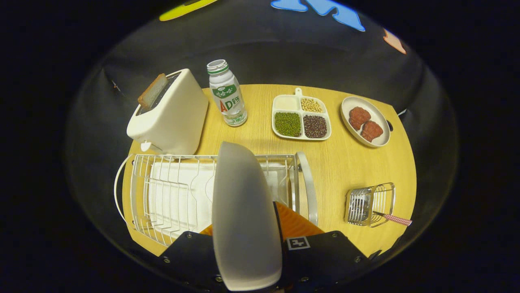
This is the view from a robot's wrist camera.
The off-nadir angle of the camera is 23°.
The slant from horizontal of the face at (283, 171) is 3°.
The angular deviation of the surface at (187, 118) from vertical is 1°.
